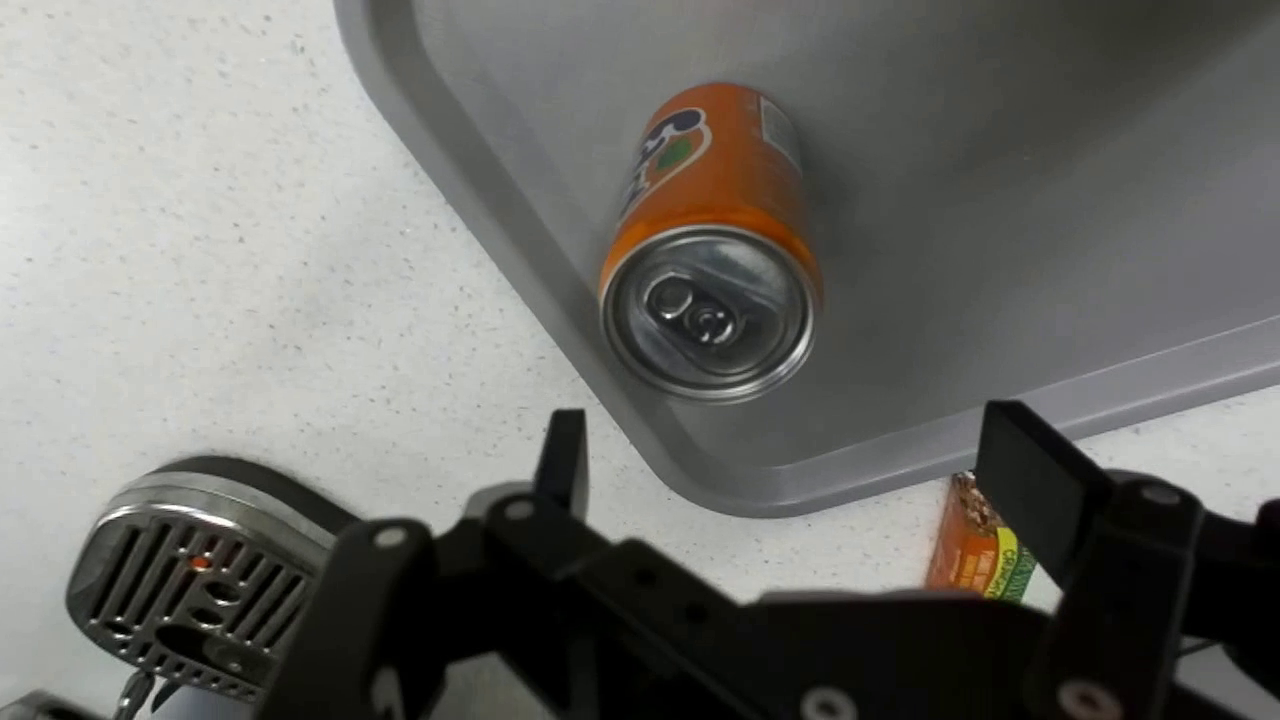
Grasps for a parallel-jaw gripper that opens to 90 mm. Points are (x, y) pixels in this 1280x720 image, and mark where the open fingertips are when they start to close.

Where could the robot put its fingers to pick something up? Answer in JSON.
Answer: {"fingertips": [[574, 250], [855, 261]]}

